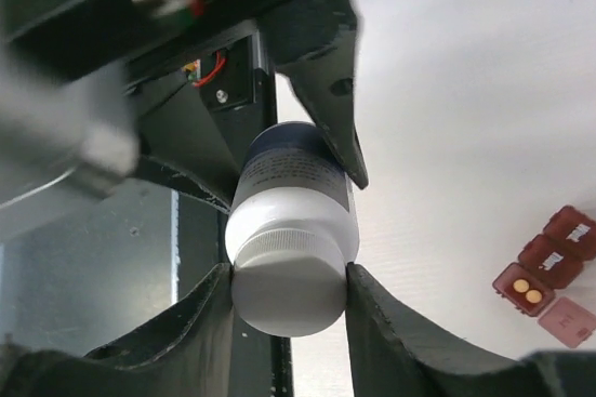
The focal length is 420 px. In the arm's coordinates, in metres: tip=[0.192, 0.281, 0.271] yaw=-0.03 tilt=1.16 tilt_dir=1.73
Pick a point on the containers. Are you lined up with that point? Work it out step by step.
Containers: at (550, 261)
Spot straight below the gripper: (291, 273)
Offset right in the image ≈ 0.111 m
Offset up in the image ≈ 0.027 m
Image right, in the arm's axes = (cos(yaw), sin(yaw)) = (cos(-0.03), sin(-0.03)) = (1.000, -0.030)
Image up, in the arm's axes = (-sin(yaw), cos(yaw)) = (0.030, 1.000)
Move = offset right * image right + offset up * image up = 0.111 * (1.000, -0.030) + 0.027 * (0.030, 1.000) = (0.112, 0.024) m
Target = tip + move = (0.192, 0.281) + (0.112, 0.024) = (0.304, 0.305) m
Distance to move = sqrt(0.112^2 + 0.024^2) = 0.115 m
Lined up (within 0.02 m)? 0.115 >= 0.02, so no
